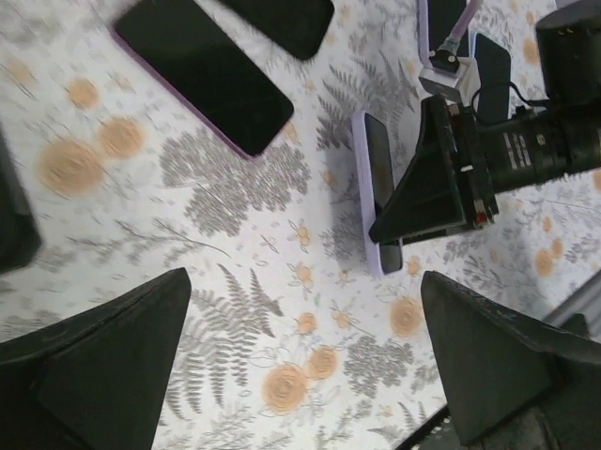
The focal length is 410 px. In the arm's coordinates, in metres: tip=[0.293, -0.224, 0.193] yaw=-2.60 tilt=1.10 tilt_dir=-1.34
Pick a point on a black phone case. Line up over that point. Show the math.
Black phone case: pixel (292, 21)
Where the gripper would land: (179, 282)
Gap right in the picture ~ 0.088 m
Gap up in the picture ~ 0.242 m
Picture right, in the arm's axes = (cos(yaw), sin(yaw)) = (cos(-2.60), sin(-2.60)) = (-0.857, -0.516)
Picture up, in the arm's axes = (-sin(yaw), cos(yaw)) = (0.516, -0.857)
Move = gap right * picture right + gap up * picture up = 0.088 * (-0.857, -0.516) + 0.242 * (0.516, -0.857) = (0.049, -0.253) m
Goal = tip + move = (0.293, -0.224) + (0.049, -0.253) = (0.342, -0.477) m
Distance to move = sqrt(0.049**2 + (-0.253)**2) = 0.258 m
Already lined up (within 0.02 m)? 0.258 >= 0.02, so no
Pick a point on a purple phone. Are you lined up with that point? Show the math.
Purple phone: pixel (168, 33)
Where the gripper would land: (179, 282)
Gap right in the picture ~ -0.021 m
Gap up in the picture ~ 0.192 m
Picture right, in the arm's axes = (cos(yaw), sin(yaw)) = (cos(-2.60), sin(-2.60)) = (-0.857, -0.516)
Picture up, in the arm's axes = (-sin(yaw), cos(yaw)) = (0.516, -0.857)
Move = gap right * picture right + gap up * picture up = -0.021 * (-0.857, -0.516) + 0.192 * (0.516, -0.857) = (0.117, -0.154) m
Goal = tip + move = (0.293, -0.224) + (0.117, -0.154) = (0.410, -0.378) m
Distance to move = sqrt(0.117**2 + (-0.154)**2) = 0.193 m
Lined up (within 0.02 m)? 0.193 >= 0.02, so no
